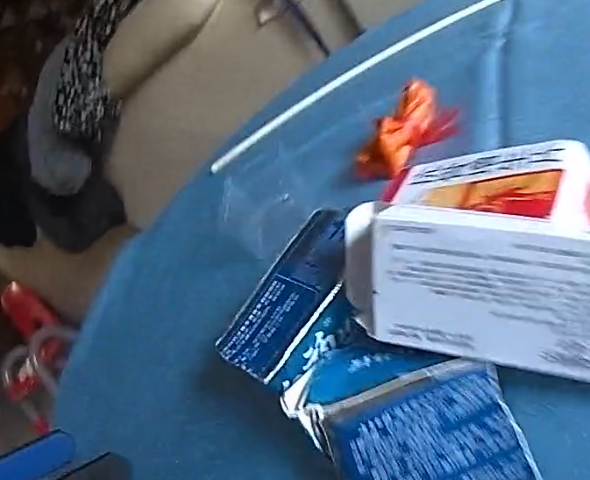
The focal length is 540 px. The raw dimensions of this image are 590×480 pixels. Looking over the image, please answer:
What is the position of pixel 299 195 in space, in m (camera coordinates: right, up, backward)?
(0.002, 0.032, -0.392)

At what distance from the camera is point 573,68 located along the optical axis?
30.5cm

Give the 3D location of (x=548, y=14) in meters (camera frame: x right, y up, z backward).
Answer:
(0.196, 0.207, -0.402)

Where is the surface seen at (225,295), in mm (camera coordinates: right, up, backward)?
(-46, -34, -354)

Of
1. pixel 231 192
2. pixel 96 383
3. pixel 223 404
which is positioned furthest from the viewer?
pixel 231 192

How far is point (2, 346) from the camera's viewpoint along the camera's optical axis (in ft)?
7.659

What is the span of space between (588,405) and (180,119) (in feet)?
3.120

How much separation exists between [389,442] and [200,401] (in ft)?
0.506

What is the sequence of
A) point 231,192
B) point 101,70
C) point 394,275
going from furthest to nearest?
point 101,70 > point 231,192 > point 394,275

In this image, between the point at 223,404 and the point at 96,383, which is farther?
the point at 96,383

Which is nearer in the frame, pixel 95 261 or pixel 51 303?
pixel 95 261

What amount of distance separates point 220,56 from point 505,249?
820 mm

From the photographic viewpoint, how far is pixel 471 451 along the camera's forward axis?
0.143 meters

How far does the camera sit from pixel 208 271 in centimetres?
40.1

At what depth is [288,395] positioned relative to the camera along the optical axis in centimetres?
19.5

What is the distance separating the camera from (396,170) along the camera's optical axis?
328mm

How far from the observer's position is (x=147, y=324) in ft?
1.360

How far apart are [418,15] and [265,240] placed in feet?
1.263

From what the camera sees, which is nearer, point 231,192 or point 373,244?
point 373,244

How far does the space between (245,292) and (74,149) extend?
84.5 centimetres

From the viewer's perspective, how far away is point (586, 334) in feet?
0.451

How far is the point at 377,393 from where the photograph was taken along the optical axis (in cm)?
17.0

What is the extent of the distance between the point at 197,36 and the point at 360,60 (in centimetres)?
41.3
